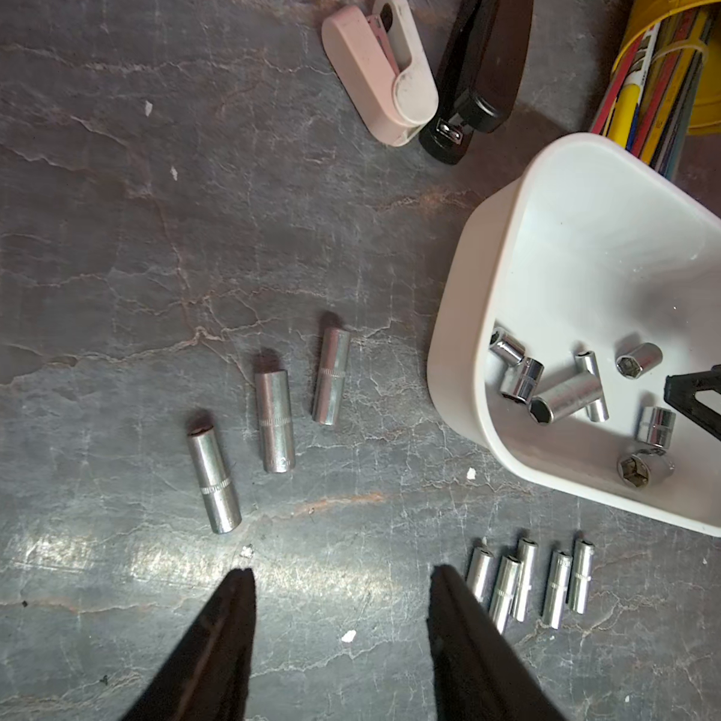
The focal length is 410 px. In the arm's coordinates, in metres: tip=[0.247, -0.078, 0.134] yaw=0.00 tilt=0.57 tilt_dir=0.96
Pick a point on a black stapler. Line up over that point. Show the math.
Black stapler: pixel (483, 61)
Spot straight below the gripper: (261, 459)
Gap right in the image: about 0.105 m
Gap up in the image: about 0.188 m
Image right, in the arm's axes = (cos(yaw), sin(yaw)) = (cos(0.00), sin(0.00)) = (1.000, 0.000)
Image up, in the arm's axes = (-sin(yaw), cos(yaw)) = (0.000, 1.000)
Move = gap right * image right + gap up * image up = 0.105 * (1.000, 0.000) + 0.188 * (0.000, 1.000) = (0.105, 0.188) m
Goal = tip + move = (0.247, -0.078) + (0.105, 0.188) = (0.352, 0.110) m
Distance to move = sqrt(0.105^2 + 0.188^2) = 0.215 m
Lined up already (within 0.02 m)? 0.215 >= 0.02, so no
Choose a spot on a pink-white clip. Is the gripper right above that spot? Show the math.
Pink-white clip: pixel (374, 51)
Spot straight below the gripper: (261, 459)
Gap right in the image: about 0.055 m
Gap up in the image: about 0.194 m
Image right, in the arm's axes = (cos(yaw), sin(yaw)) = (cos(0.00), sin(0.00)) = (1.000, 0.000)
Image up, in the arm's axes = (-sin(yaw), cos(yaw)) = (0.000, 1.000)
Move = gap right * image right + gap up * image up = 0.055 * (1.000, 0.000) + 0.194 * (0.000, 1.000) = (0.055, 0.194) m
Goal = tip + move = (0.247, -0.078) + (0.055, 0.194) = (0.302, 0.116) m
Distance to move = sqrt(0.055^2 + 0.194^2) = 0.202 m
Lined up (within 0.02 m)? 0.202 >= 0.02, so no
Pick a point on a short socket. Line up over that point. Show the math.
Short socket: pixel (639, 362)
Spot straight below the gripper: (261, 459)
Gap right in the image: about 0.270 m
Gap up in the image: about 0.045 m
Image right, in the arm's axes = (cos(yaw), sin(yaw)) = (cos(0.00), sin(0.00)) = (1.000, 0.000)
Image up, in the arm's axes = (-sin(yaw), cos(yaw)) = (0.000, 1.000)
Move = gap right * image right + gap up * image up = 0.270 * (1.000, 0.000) + 0.045 * (0.000, 1.000) = (0.270, 0.045) m
Goal = tip + move = (0.247, -0.078) + (0.270, 0.045) = (0.517, -0.033) m
Distance to move = sqrt(0.270^2 + 0.045^2) = 0.274 m
Lined up already (within 0.02 m)? 0.274 >= 0.02, so no
